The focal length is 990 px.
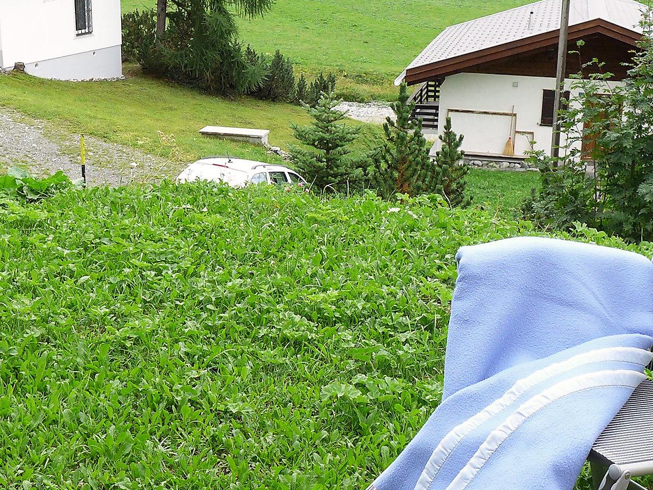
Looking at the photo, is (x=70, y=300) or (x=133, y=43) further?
(x=133, y=43)

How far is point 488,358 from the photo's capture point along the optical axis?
233 centimetres

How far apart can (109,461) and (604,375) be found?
143 centimetres

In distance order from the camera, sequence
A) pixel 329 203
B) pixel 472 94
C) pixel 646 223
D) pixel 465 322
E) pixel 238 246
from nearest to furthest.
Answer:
1. pixel 465 322
2. pixel 238 246
3. pixel 329 203
4. pixel 646 223
5. pixel 472 94

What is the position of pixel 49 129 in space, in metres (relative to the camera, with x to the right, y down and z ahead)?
(-5.82, -2.44, 21.01)

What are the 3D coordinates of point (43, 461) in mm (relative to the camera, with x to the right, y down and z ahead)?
(-810, 620, 2844)

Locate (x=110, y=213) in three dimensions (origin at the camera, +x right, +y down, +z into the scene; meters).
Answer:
(-1.15, -0.17, 5.33)

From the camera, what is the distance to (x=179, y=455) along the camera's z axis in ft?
9.32

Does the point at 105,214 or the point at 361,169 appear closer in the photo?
the point at 105,214

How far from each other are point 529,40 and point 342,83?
13.9 m

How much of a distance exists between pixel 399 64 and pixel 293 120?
11414 mm

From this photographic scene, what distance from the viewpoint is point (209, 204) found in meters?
5.56

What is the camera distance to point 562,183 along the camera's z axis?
8.73 m

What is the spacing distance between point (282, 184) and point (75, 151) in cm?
1372

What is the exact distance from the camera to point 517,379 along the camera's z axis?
2.20 m

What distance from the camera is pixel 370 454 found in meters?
2.85

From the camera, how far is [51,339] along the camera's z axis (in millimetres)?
3685

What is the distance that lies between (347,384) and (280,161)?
18.3 meters

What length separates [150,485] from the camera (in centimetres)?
271

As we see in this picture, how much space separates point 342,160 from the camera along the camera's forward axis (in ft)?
36.8

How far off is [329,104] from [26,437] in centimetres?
839

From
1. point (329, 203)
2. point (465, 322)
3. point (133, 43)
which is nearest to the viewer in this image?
point (465, 322)

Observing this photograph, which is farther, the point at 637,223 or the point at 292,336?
the point at 637,223
